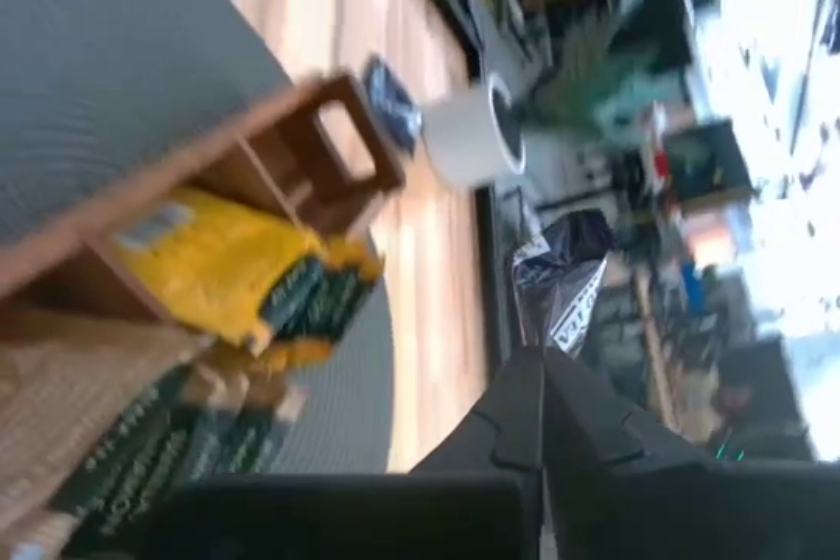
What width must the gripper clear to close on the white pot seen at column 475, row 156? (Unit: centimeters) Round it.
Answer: About 7 cm.
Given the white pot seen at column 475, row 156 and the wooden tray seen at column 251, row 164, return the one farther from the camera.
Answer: The white pot.
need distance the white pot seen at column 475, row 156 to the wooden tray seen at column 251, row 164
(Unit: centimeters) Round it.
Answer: About 30 cm.
